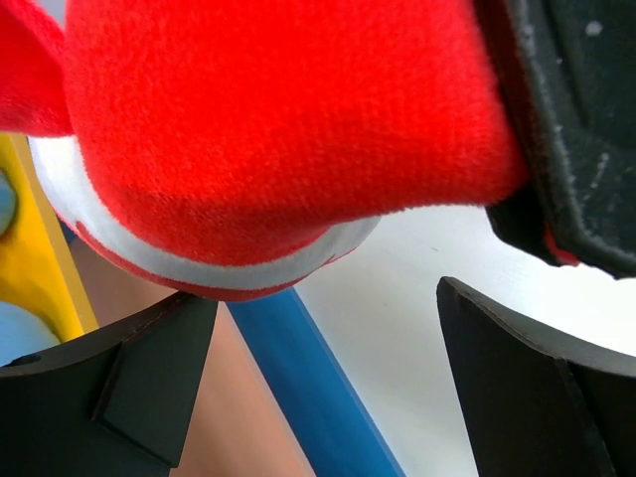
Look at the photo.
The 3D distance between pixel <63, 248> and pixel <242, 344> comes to 18 cm.
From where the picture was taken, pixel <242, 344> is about 38 cm away.
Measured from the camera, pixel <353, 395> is 46 cm away.
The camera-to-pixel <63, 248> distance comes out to 30 cm.
